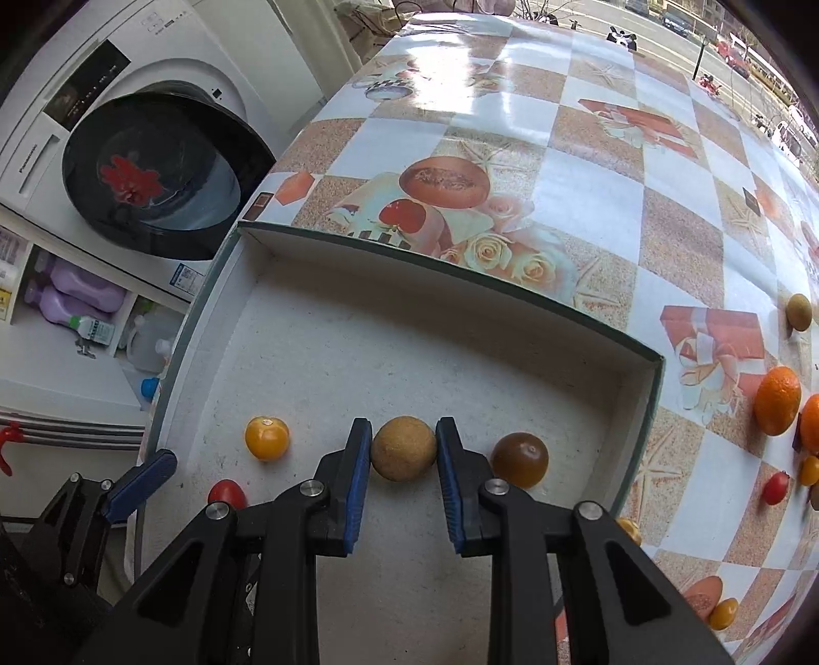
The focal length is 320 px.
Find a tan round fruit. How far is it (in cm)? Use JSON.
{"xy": [404, 448], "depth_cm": 10.8}
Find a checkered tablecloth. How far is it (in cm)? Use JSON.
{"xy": [588, 194], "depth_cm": 13.7}
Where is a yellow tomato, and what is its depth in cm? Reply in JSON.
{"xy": [266, 438], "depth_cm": 12.7}
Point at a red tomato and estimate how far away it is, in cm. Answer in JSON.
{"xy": [226, 493], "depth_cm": 12.7}
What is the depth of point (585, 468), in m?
0.110
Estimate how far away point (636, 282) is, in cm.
12.2
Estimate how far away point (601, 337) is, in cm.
9.7
